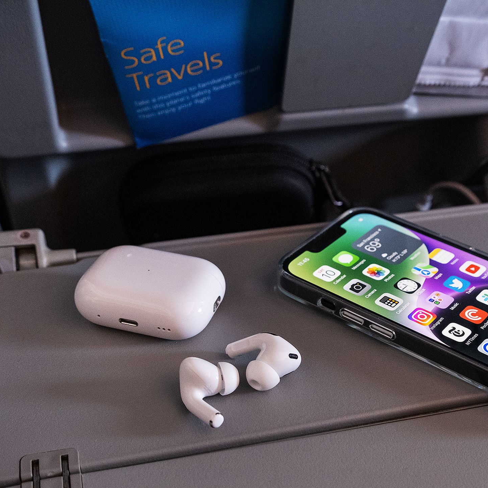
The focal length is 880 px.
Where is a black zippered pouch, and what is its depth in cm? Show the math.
Pixel: (225, 193)
Edges: (120, 201), (335, 185)
Apparent span = √((335 - 120)² + (201 - 185)²) = 216 px
Actual span ≈ 10.3 cm
Depth = focal length × actual span / apparent span = 880 × 10.3 / 216 = 42.0 cm
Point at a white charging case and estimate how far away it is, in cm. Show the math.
Pixel: (150, 292)
Edges: (75, 288), (222, 295)
Apparent span = √((222 - 75)² + (295 - 288)²) = 147 px
Actual span ≈ 5.7 cm
Depth = focal length × actual span / apparent span = 880 × 5.7 / 147 = 34.1 cm
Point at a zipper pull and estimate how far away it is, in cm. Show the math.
Pixel: (329, 185)
Edges: (312, 159), (345, 209)
Apparent span = √((345 - 312)² + (209 - 159)²) = 60 px
Actual span ≈ 3.0 cm
Depth = focal length × actual span / apparent span = 880 × 3.0 / 60 = 44.0 cm
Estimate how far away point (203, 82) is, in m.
0.38
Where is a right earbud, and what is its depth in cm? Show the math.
Pixel: (266, 359)
Edges: (226, 347), (296, 368)
Apparent span = √((296 - 226)² + (368 - 347)²) = 73 px
Actual span ≈ 2.7 cm
Depth = focal length × actual span / apparent span = 880 × 2.7 / 73 = 32.5 cm
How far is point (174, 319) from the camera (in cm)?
33.2
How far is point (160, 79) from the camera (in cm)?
37.3
